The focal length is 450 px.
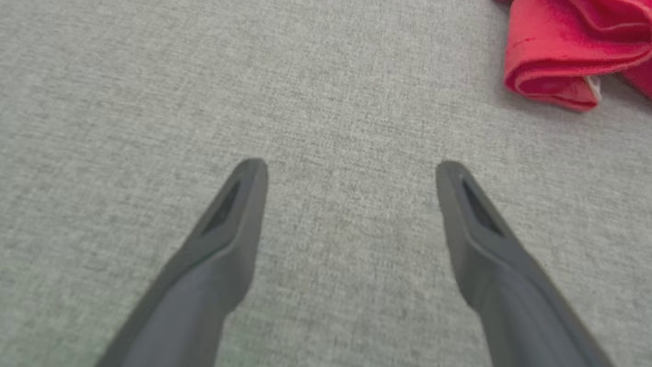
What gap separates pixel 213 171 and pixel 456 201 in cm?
7.5

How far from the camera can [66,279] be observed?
0.115 metres

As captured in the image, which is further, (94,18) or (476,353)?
(94,18)

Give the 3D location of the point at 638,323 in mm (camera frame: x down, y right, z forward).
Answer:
(38, 85, 118)

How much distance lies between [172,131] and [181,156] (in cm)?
1.1

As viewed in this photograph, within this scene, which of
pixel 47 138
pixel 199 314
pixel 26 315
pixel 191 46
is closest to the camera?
pixel 199 314

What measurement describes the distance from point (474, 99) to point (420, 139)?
1.29 inches

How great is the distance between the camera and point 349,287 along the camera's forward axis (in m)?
0.119

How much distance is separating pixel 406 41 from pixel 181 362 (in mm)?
154

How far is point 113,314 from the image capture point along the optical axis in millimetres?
111

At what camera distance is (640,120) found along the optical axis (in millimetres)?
166

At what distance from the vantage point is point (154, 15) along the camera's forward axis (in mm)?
179

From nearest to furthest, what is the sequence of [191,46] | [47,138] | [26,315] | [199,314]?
[199,314] → [26,315] → [47,138] → [191,46]

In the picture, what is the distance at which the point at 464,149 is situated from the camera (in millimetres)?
149

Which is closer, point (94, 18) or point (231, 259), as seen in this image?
point (231, 259)

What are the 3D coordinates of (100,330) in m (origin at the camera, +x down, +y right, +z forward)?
(0.033, -0.051, 0.109)

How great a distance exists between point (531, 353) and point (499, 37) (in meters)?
0.167

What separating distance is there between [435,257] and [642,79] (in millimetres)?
122

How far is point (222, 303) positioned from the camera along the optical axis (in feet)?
0.268

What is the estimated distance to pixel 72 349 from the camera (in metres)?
0.107

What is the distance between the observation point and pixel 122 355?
0.066 meters

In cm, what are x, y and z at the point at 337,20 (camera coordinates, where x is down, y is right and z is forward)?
(-7.0, 0.5, 18.9)

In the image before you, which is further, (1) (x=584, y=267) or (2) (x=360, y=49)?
(2) (x=360, y=49)
